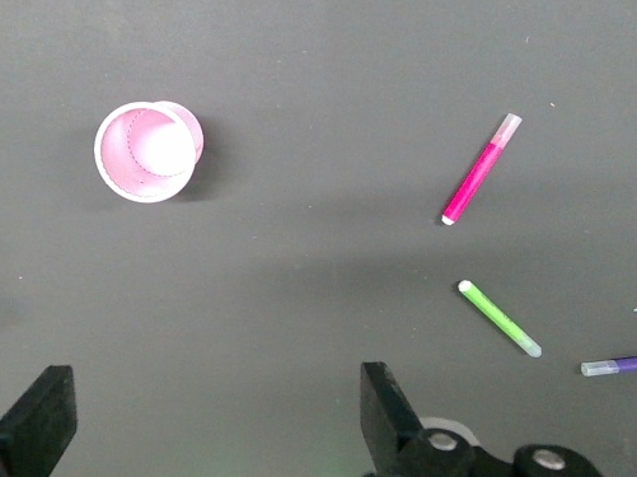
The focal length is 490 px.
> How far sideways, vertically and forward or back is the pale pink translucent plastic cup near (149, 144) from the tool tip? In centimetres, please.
9.9 to the left, then 10.0 up, then 37.5 forward
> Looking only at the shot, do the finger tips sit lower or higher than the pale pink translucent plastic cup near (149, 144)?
lower
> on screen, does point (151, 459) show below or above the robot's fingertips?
below
